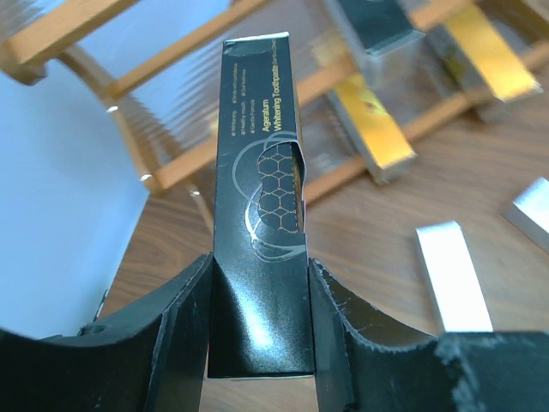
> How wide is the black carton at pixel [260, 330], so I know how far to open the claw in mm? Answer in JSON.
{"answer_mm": 39}
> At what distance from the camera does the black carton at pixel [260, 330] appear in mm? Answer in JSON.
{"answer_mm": 123}
